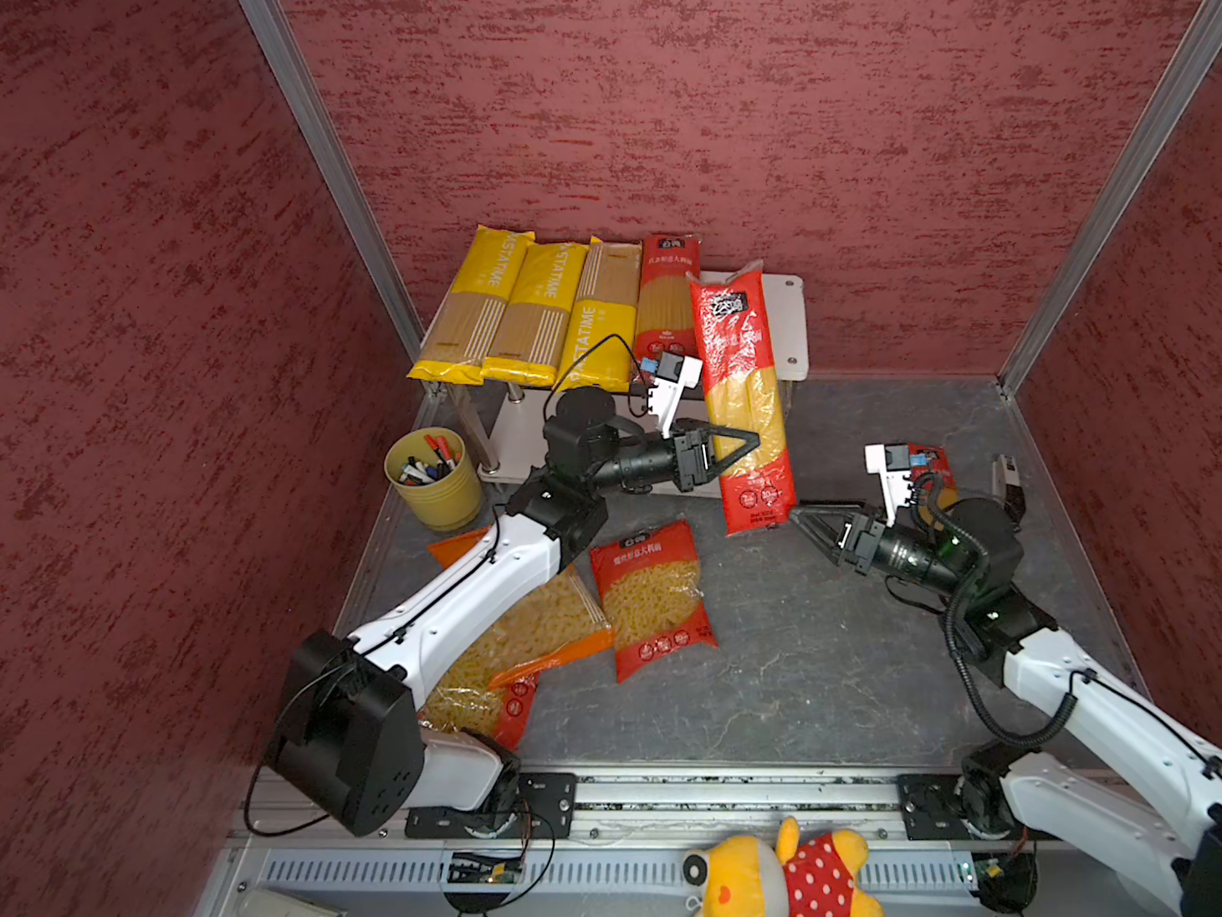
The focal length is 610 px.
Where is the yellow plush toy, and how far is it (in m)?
(754, 884), 0.642 m
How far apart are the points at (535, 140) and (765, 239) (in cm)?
38.9
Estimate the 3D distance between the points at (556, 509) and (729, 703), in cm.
43.0
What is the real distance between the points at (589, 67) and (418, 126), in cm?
27.5
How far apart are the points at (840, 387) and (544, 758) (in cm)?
83.4
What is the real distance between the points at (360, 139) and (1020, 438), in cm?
125.6
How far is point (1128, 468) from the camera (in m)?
0.940
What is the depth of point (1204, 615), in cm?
80.1
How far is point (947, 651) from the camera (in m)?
0.599
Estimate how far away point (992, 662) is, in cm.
58.1
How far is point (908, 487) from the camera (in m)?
0.670
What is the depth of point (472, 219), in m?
0.994
